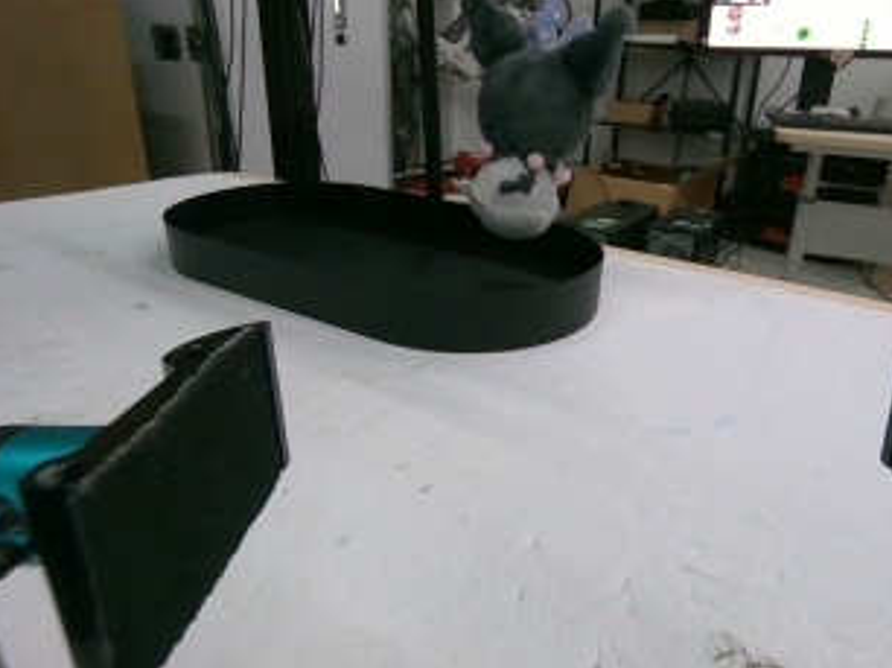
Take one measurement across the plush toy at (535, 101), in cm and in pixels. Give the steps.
Physical size ≈ 11.8 cm
Edges: (520, 238), (546, 15)
Size in the image = √((546 − 520)² + (238 − 15)²) = 225 px
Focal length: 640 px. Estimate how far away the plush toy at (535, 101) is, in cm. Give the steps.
Depth = focal length × physical size ÷ size in the image = 640 × 11.8 ÷ 225 = 33.6 cm
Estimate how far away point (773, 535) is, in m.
0.19
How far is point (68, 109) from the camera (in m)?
1.66
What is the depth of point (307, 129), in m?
1.48
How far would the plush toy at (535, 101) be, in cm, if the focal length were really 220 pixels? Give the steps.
Depth = focal length × physical size ÷ size in the image = 220 × 11.8 ÷ 225 = 11.5 cm
